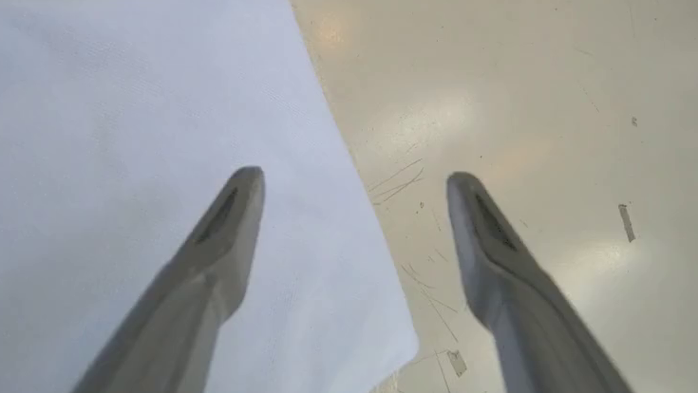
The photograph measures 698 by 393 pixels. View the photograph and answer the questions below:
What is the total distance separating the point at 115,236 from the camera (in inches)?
6.30

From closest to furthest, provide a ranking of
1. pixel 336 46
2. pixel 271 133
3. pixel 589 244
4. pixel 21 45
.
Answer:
pixel 21 45 → pixel 271 133 → pixel 336 46 → pixel 589 244

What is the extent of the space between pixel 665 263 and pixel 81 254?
52.7 cm

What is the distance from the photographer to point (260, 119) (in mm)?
201

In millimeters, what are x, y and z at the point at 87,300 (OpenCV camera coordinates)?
(-85, 34, 154)

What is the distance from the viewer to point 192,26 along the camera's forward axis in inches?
7.11

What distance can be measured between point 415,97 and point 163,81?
19.7 centimetres

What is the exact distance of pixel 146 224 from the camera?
0.546 feet

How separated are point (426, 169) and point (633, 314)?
28.1 cm

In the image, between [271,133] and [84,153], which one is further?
[271,133]

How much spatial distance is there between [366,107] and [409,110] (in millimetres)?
43

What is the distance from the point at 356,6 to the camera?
0.951ft

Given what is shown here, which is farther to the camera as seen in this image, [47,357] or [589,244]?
[589,244]

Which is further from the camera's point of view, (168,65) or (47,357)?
(168,65)

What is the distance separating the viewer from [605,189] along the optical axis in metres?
0.430

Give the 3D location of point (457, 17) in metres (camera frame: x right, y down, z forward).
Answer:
(0.080, -0.130, 0.331)

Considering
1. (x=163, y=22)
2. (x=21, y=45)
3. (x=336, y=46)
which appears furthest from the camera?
(x=336, y=46)

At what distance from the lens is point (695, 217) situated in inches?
20.31

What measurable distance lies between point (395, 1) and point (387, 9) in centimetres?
1.0

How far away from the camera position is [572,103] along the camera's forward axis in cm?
40.2

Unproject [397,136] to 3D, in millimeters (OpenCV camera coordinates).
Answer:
(34, -42, 324)

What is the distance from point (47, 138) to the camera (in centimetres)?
14.8

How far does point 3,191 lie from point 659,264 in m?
0.541
